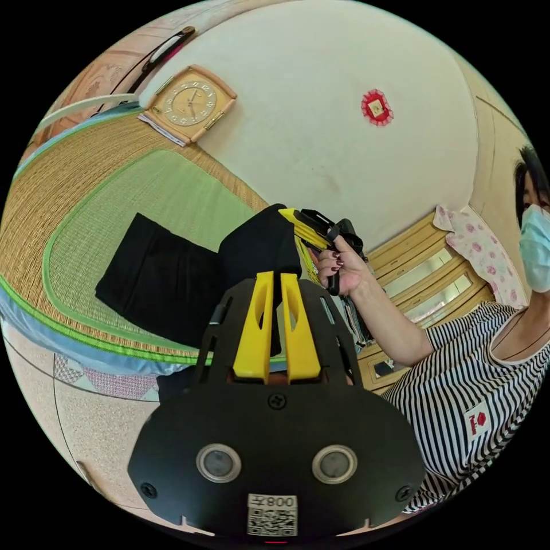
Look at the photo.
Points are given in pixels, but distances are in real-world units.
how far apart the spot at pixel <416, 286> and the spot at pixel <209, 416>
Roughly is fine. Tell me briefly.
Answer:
Around 256 cm.
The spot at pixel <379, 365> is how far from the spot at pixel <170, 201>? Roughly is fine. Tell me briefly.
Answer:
Roughly 254 cm.
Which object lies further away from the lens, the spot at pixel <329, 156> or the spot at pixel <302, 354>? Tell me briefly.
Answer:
Farther: the spot at pixel <329, 156>
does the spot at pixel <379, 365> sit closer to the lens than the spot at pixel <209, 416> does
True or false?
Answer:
False.
